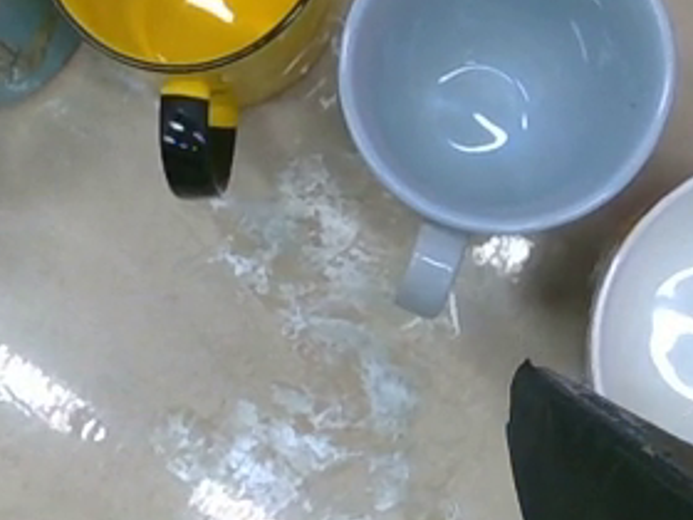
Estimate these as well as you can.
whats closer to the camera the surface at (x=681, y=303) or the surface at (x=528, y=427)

The surface at (x=528, y=427).

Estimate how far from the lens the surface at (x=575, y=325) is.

353 millimetres.

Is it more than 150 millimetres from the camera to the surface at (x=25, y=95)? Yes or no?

Yes.

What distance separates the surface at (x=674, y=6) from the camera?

353 millimetres.

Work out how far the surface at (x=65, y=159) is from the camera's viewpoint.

359 millimetres.

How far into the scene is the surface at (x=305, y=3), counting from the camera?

271 millimetres.

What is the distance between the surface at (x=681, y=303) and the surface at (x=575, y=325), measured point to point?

35 millimetres.

